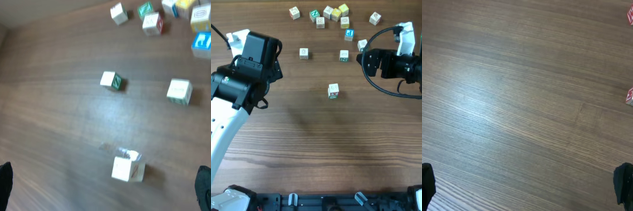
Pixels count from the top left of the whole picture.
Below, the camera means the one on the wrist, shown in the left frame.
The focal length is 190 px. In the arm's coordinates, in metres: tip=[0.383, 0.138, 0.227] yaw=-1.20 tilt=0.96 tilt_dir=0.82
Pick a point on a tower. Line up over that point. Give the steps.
Tower: pixel (128, 167)
Going straight down, the gripper lands at: (189, 181)
Offset right in the picture ≈ -0.073 m
Offset up in the picture ≈ 0.020 m
Picture right, in the arm's axes = (cos(yaw), sin(yaw)) = (cos(-1.20), sin(-1.20)) = (0.362, -0.932)
Picture up, in the arm's axes = (-sin(yaw), cos(yaw)) = (0.932, 0.362)
Move = offset right × picture right + offset up × picture up = -0.073 × (0.362, -0.932) + 0.020 × (0.932, 0.362) = (-0.008, 0.075) m
Goal = tip + move = (0.383, 0.138) + (-0.008, 0.075) = (0.375, 0.213) m
Length of the move = √((-0.008)² + 0.075²) = 0.075 m
Lined up to begin with (within 0.02 m)? 0.075 ≥ 0.02, so no
